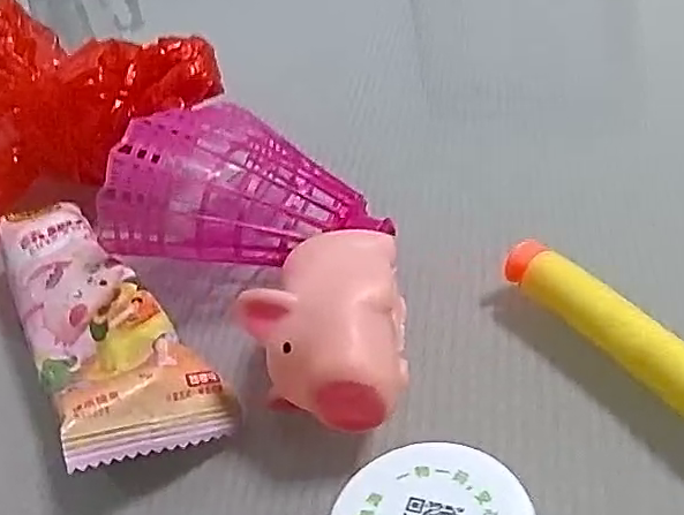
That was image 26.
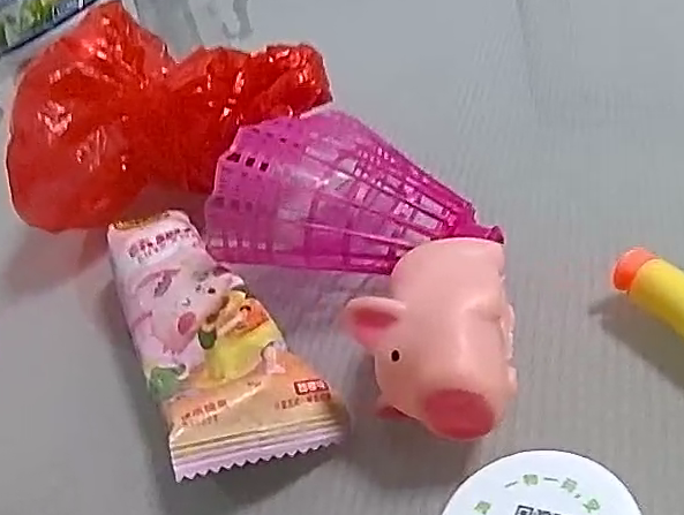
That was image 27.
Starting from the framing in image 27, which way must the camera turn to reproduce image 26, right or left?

right

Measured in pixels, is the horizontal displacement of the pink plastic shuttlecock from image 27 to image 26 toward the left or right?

left

